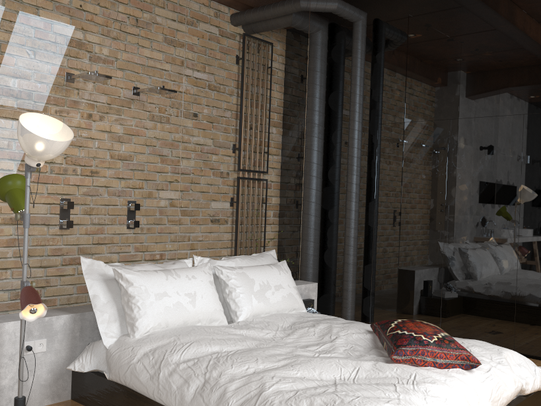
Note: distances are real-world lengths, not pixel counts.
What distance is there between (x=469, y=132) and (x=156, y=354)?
347cm

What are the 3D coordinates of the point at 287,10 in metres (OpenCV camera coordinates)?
(0.14, -1.65, 5.03)

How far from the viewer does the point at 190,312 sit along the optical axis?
3477 mm

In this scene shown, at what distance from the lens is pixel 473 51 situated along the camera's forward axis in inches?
203

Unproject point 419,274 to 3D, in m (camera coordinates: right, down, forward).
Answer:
(1.39, 0.67, 5.45)

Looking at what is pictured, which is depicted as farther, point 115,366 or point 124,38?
point 124,38

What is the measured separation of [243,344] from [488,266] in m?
2.71

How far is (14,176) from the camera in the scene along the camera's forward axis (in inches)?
123

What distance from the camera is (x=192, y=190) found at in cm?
430

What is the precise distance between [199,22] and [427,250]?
2.86m

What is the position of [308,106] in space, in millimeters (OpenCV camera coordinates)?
(396, -991, 6043)

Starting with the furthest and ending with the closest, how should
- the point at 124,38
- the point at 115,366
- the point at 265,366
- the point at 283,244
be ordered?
the point at 283,244 > the point at 124,38 > the point at 115,366 > the point at 265,366

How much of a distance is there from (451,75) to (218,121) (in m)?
2.25

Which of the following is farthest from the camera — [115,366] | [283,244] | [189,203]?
[283,244]

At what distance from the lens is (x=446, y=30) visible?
533 centimetres

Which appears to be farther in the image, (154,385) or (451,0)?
(451,0)

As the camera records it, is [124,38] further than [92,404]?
Yes

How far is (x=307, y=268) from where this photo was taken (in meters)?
6.01

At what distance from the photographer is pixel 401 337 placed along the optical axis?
3007 mm

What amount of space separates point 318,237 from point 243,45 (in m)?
2.25

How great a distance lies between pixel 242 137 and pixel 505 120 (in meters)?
2.25

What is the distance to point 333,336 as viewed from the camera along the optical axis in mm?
3450

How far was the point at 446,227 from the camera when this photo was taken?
208 inches
